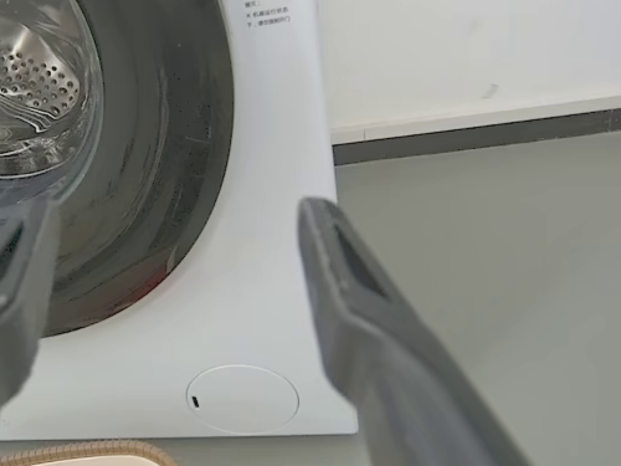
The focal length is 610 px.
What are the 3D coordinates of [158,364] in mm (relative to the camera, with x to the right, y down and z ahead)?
(-152, 132, 609)

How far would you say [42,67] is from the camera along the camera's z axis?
18.62 inches

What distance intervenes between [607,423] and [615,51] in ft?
2.044

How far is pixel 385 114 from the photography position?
3.639 feet

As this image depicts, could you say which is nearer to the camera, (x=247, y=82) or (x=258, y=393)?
(x=247, y=82)

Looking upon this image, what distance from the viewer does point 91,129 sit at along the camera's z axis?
0.463 metres

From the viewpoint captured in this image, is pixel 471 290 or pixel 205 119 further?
pixel 471 290

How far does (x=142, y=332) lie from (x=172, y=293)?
0.061 m

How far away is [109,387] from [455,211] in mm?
610

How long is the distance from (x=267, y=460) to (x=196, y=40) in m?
0.486

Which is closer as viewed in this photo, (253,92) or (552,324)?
(253,92)

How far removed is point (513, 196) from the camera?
3.403ft

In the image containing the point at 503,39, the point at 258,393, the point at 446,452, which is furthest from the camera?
the point at 503,39

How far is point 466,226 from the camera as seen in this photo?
38.95 inches

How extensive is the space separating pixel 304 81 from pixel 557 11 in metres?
0.734

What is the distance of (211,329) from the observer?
0.583 metres

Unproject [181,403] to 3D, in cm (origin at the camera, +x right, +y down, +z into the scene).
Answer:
(-13.5, 17.8, 64.5)

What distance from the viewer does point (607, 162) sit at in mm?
1079

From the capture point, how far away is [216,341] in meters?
0.592

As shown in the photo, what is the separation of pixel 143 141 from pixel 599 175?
0.832 metres

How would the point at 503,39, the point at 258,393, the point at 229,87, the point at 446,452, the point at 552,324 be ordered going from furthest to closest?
the point at 503,39 > the point at 552,324 > the point at 258,393 > the point at 229,87 > the point at 446,452

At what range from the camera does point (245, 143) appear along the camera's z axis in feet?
1.530

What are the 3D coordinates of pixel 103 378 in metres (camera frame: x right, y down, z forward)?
(-0.212, 0.151, 0.618)
